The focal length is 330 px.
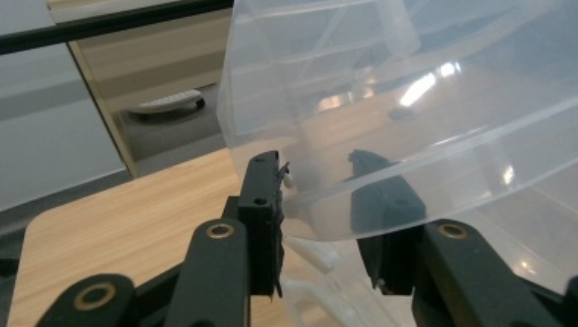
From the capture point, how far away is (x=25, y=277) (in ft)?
1.111

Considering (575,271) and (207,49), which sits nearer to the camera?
(575,271)

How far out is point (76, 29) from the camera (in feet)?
2.725

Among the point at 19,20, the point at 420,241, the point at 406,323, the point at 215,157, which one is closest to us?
the point at 420,241

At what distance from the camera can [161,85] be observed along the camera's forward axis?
132.4cm

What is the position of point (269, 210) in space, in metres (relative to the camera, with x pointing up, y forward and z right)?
(-0.011, 0.080, -0.005)

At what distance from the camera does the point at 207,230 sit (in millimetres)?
73

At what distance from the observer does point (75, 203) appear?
1.405 ft

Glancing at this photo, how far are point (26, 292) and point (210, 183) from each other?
0.222 m

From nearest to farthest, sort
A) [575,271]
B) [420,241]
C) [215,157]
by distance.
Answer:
[420,241], [575,271], [215,157]

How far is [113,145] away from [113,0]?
0.544m

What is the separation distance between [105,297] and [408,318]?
275 mm

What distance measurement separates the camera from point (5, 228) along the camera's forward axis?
124.3 cm

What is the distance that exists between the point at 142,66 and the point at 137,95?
0.117m

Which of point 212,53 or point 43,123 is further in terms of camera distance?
point 212,53

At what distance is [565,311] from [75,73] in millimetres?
1386

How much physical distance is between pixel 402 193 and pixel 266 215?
0.033m

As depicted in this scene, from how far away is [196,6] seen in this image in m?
0.941

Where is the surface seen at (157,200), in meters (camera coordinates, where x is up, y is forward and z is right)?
(-0.047, 0.421, -0.169)

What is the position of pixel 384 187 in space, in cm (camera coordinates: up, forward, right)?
(-0.6, 8.1, 2.3)

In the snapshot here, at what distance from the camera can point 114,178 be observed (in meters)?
1.382

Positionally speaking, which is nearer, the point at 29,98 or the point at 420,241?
the point at 420,241

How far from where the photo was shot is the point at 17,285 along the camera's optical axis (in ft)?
1.090
